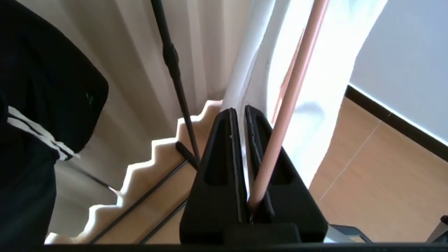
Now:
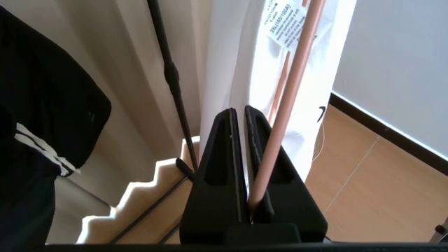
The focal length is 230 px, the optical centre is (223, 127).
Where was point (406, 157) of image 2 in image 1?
[407, 142]
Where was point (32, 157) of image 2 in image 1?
[28, 142]
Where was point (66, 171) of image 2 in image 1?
[65, 156]
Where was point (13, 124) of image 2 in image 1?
[4, 107]
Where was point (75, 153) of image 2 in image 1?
[74, 137]
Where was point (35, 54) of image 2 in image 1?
[25, 32]
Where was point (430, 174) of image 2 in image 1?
[430, 160]
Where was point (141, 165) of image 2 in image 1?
[139, 146]
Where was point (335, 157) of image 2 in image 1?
[336, 142]
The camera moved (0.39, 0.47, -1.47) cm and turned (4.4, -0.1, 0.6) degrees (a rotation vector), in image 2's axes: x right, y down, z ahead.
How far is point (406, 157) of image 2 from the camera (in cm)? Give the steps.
Same point in image 1: (407, 142)
Lens distortion: small
Without the rotation = (407, 142) rotated by (-4.4, 0.1, -0.6) degrees = (409, 158)
Disparity in x = 409 - 406 = 3 px, too small to triangulate
Depth by eye: about 132.0 cm
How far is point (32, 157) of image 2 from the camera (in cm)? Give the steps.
Same point in image 1: (28, 142)
Lens distortion: small
Without the rotation = (28, 142) rotated by (-4.4, 0.1, -0.6) degrees = (27, 162)
Disparity in x = 27 - 32 = -5 px, too small to triangulate
Depth by eye: about 38.1 cm
